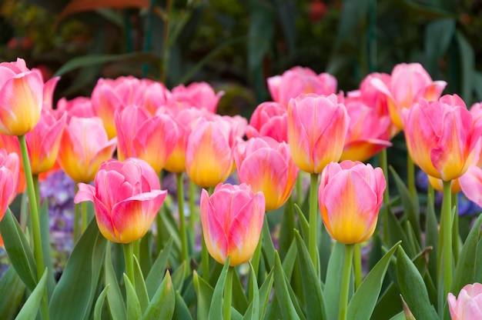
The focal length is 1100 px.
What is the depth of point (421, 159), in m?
0.81
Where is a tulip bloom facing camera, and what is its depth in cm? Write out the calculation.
Location: (124, 198)
Edge pixels: (120, 242), (127, 159)
Span in the image = sqrt((127 - 120)^2 + (242 - 159)^2) = 83 px
Physical span ≈ 5.8 cm
Distance from the camera = focal length * physical span / span in the image = 1100 * 5.8 / 83 = 76.9 cm
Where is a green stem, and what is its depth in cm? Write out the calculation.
Location: (447, 236)
Edge pixels: (446, 181), (446, 295)
Span in the image = 295 - 181 = 114 px
Physical span ≈ 8.3 cm
Distance from the camera = focal length * physical span / span in the image = 1100 * 8.3 / 114 = 80.1 cm
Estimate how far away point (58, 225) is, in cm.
133.8
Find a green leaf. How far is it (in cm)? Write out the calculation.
Location: (107, 60)
Edge pixels: (57, 70), (157, 56)
Span in the image = sqrt((157 - 57)^2 + (70 - 56)^2) = 101 px
Physical span ≈ 13.9 cm
Distance from the camera = focal length * physical span / span in the image = 1100 * 13.9 / 101 = 151.4 cm
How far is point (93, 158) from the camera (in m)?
0.89
